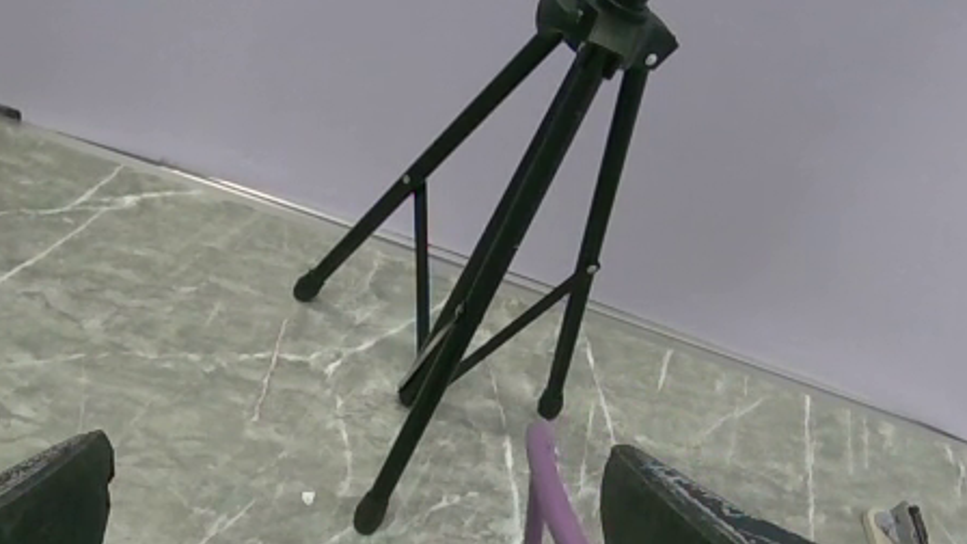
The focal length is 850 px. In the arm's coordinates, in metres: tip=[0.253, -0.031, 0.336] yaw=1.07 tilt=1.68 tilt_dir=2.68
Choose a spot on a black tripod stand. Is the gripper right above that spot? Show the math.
Black tripod stand: pixel (609, 24)
Where the gripper would land: below the image
Error right in the image ≈ 0.116 m
Error up in the image ≈ 0.304 m
Image right, in the arm's axes = (cos(yaw), sin(yaw)) = (cos(1.07), sin(1.07)) = (0.480, 0.877)
Image up, in the arm's axes = (-sin(yaw), cos(yaw)) = (-0.877, 0.480)
Move = error right × image right + error up × image up = 0.116 × (0.480, 0.877) + 0.304 × (-0.877, 0.480) = (-0.211, 0.248) m
Target = tip + move = (0.253, -0.031) + (-0.211, 0.248) = (0.042, 0.217) m
Length of the move = √((-0.211)² + 0.248²) = 0.326 m
Lined up (within 0.02 m)? 0.326 ≥ 0.02, so no
